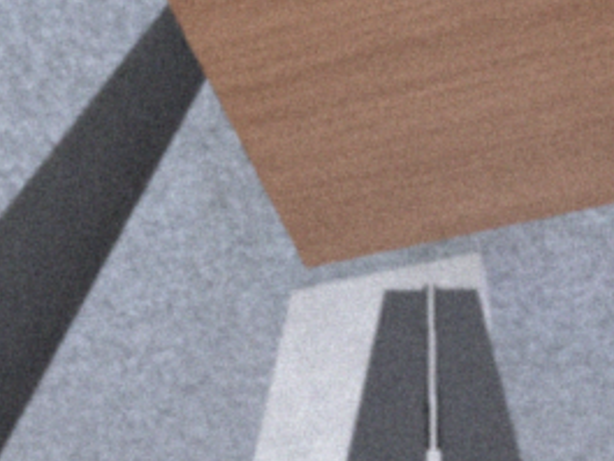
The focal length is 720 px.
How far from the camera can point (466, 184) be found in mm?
321

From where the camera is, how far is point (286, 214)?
0.348m

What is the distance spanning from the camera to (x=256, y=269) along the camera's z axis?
1.721 metres

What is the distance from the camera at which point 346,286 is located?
168.3 cm
